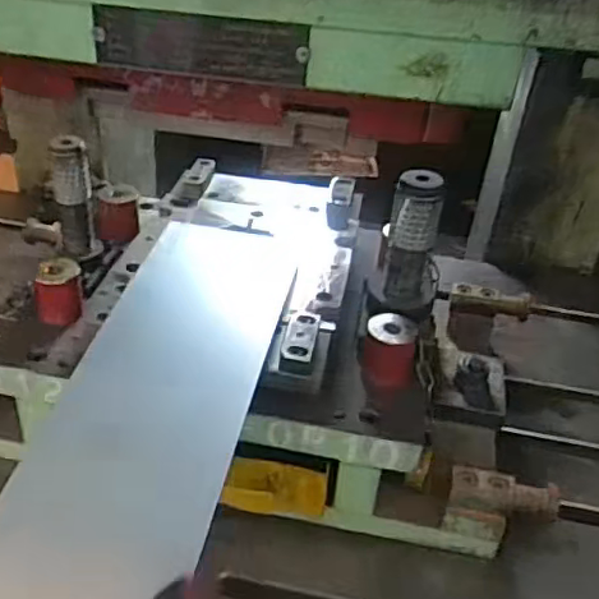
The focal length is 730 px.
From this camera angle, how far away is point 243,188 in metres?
0.964

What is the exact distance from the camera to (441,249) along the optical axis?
5.326ft

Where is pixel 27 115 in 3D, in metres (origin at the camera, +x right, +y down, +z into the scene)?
(-0.468, -0.317, 1.236)

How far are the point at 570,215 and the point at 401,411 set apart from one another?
612mm

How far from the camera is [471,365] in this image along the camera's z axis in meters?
0.874

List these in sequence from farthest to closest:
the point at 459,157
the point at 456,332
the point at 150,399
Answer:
the point at 459,157
the point at 456,332
the point at 150,399

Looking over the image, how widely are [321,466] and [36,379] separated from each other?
0.974 ft

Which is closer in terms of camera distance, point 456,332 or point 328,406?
point 328,406

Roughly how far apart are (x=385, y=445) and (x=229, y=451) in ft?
0.610

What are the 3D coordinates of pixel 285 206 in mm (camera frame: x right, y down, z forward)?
(-19, -119, 936)

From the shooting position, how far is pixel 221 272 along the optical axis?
776 millimetres

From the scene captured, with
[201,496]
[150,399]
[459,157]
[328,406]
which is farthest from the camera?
[459,157]

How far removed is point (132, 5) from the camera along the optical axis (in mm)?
484

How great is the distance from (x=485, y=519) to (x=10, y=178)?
1.016 meters

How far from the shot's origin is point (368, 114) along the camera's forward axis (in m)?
0.571

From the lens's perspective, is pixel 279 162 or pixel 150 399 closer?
pixel 150 399

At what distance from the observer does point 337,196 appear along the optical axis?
0.915 m

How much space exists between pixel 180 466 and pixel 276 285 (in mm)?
262

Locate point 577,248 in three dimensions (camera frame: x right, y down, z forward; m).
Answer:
(0.472, -0.086, 1.280)

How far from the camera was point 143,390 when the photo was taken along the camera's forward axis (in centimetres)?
62.8

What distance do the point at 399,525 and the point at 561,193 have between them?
0.648 m

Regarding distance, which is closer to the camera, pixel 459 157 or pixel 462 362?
pixel 462 362

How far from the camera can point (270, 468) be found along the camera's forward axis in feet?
2.325
